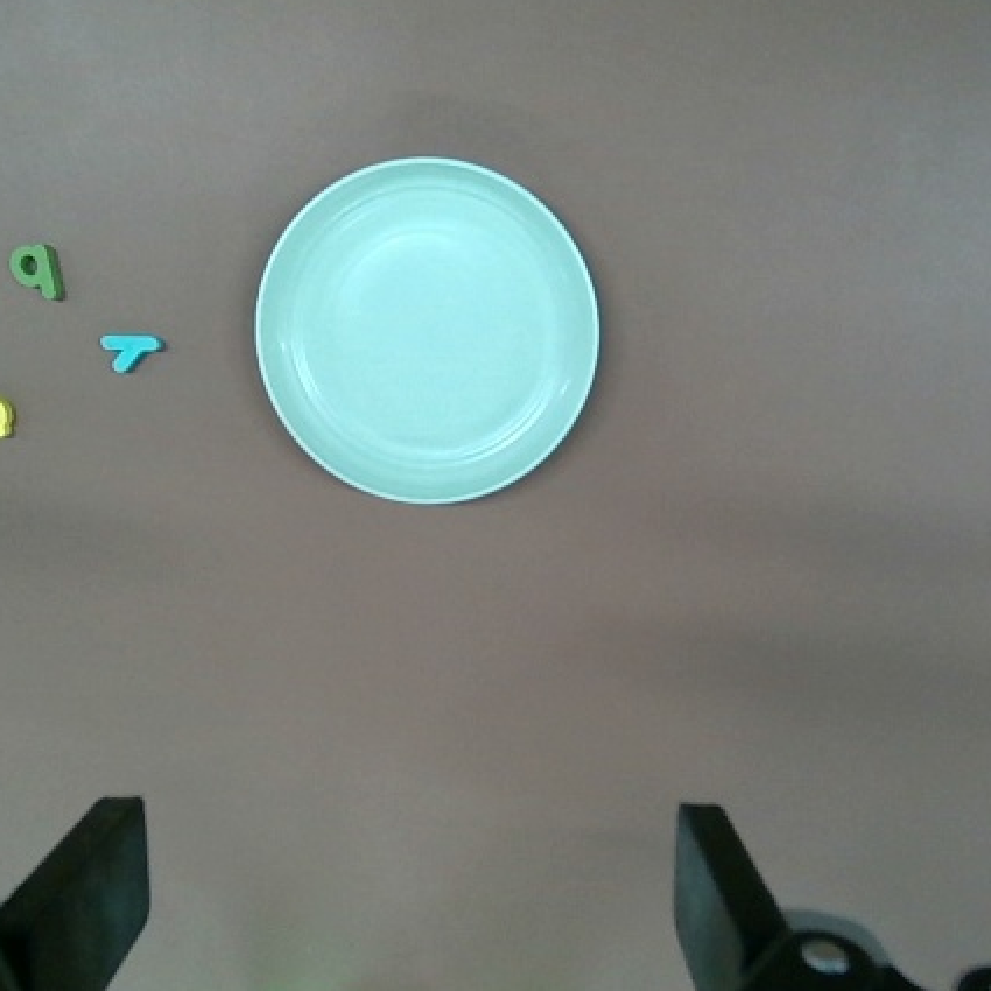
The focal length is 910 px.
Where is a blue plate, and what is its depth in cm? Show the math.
Location: (430, 304)
Opposite edges: (427, 159), (427, 502)
Apparent size = 502 - 159 = 343 px
Physical size ≈ 19.9 cm
Depth = focal length × physical size / apparent size = 910 × 19.9 / 343 = 52.8 cm
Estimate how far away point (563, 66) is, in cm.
50.7
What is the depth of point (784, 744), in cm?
60.3
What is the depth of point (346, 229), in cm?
52.2
